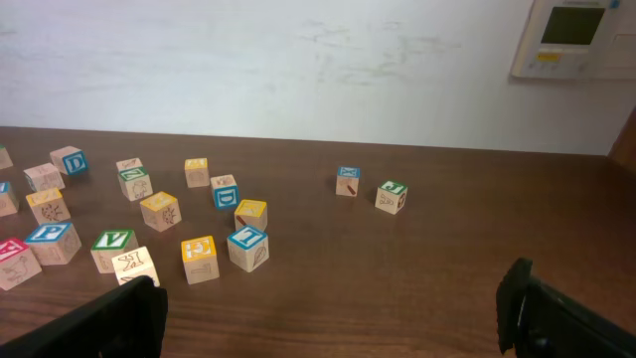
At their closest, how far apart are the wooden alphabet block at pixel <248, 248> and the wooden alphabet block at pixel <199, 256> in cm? Approximately 1.3 cm
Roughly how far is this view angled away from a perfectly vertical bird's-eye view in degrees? Approximately 61°
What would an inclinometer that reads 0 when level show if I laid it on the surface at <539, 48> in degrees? Approximately 89°
